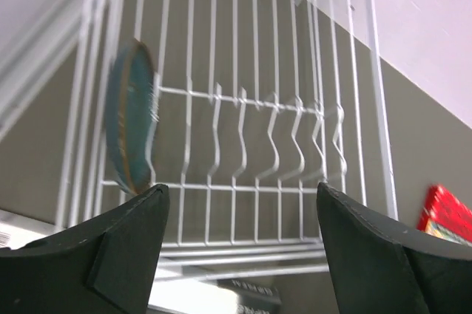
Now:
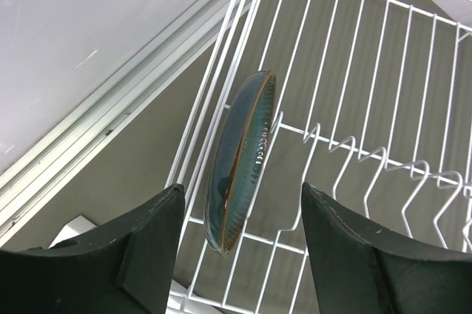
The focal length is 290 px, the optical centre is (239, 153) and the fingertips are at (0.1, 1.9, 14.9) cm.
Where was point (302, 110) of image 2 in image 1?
[180, 72]
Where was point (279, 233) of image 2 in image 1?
[184, 176]
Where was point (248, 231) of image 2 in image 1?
[161, 180]
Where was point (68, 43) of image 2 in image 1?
out of view
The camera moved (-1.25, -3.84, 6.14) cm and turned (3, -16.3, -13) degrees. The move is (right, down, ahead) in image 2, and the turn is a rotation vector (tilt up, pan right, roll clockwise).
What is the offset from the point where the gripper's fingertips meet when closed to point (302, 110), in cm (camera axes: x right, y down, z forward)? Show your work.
In image 1: (180, 72)
Lens distortion: small
Without the rotation = (180, 72) rotated by (-3, 16.3, 13) degrees = (280, 87)
Disparity in y = 87 − 110 = -23 px
Pixels from centre = 87 − 153 = -66 px
Depth = (focal length × move down − pixels from centre × move ahead) / disparity = (290 × (-3.84) − (-66) × 6.14) / (-23) = (-1113.6 − (-405.24)) / (-23) = -708.36 / (-23) = 30.8 cm
Right of the camera = (x − centre x) × depth / focal length = (302 − 239) × 30.8 / 290 = 6.7 cm
Down from the camera = (y − centre y) × depth / focal length = (110 − 153) × 30.8 / 290 = -4.6 cm
Offset = (right, down, depth) − fingertips = (6.7, -4.6, 30.8) − (0.1, 1.9, 14.9) = (6.6, -6.5, 15.9) cm
If I closed now, would that point be between the fingertips? no
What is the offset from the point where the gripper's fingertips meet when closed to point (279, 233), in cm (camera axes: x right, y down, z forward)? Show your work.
In image 1: (184, 176)
Lens distortion: small
Without the rotation = (184, 176) rotated by (-3, 16.3, 13) degrees = (261, 187)
Disparity in y = 187 − 233 = -46 px
Pixels from centre = 187 − 153 = 34 px
Depth = (focal length × move down − pixels from centre × move ahead) / disparity = (290 × (-3.84) − 34 × 6.14) / (-46) = (-1113.6 − 208.76) / (-46) = -1322.36 / (-46) = 28.7 cm
Right of the camera = (x − centre x) × depth / focal length = (279 − 239) × 28.7 / 290 = 4.0 cm
Down from the camera = (y − centre y) × depth / focal length = (233 − 153) × 28.7 / 290 = 7.9 cm
Offset = (right, down, depth) − fingertips = (4.0, 7.9, 28.7) − (0.1, 1.9, 14.9) = (3.9, 6.0, 13.8) cm
If I closed now, would that point be between the fingertips? no
